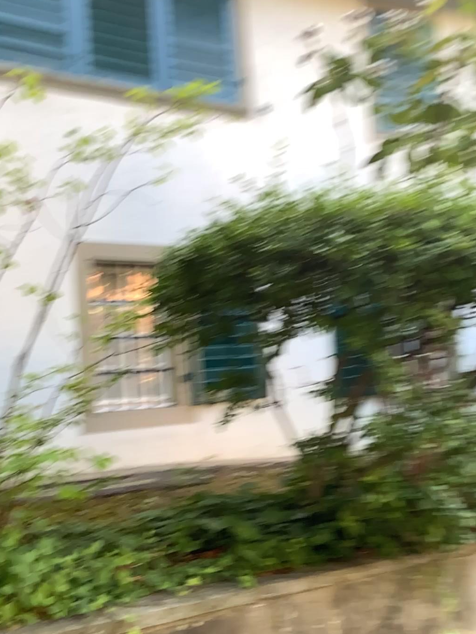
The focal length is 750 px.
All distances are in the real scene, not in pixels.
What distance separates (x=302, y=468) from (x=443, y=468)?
587 millimetres

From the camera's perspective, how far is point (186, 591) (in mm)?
2679

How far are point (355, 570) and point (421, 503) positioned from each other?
478 mm

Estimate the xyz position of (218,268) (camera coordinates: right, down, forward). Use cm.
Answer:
(-7, -18, 282)

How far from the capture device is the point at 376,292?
255cm

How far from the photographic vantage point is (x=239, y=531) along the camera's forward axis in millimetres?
3109

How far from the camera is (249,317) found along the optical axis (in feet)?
9.50

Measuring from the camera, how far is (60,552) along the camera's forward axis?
9.31 ft

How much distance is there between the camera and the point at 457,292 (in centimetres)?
266

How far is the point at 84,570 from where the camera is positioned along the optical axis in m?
2.69

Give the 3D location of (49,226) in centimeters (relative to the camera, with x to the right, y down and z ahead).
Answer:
(-78, -37, 310)

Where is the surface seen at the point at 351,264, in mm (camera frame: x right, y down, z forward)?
(388, -177, 2539)

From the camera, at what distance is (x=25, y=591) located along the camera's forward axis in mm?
2476

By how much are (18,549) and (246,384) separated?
124cm

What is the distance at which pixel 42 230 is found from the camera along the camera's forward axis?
3.09 metres

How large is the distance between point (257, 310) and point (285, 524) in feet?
3.27

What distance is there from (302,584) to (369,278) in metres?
1.22
